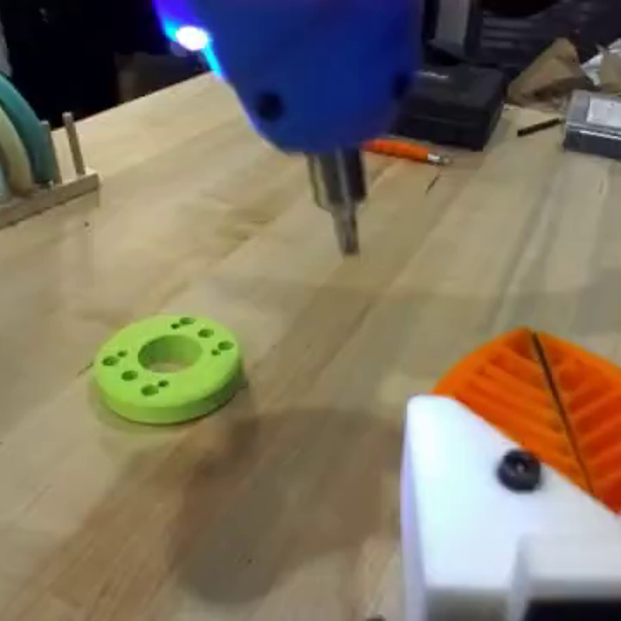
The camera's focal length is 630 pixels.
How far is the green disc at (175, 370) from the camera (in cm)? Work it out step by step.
Real size ≈ 8.5 cm
Opposite edges: (95, 370), (240, 370)
Size in pixels = 240 - 95 = 145 px
Depth = focal length × real size / size in pixels = 630 × 8.5 / 145 = 36.9 cm
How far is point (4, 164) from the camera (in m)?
0.513
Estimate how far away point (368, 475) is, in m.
0.356
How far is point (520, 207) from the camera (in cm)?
65.8
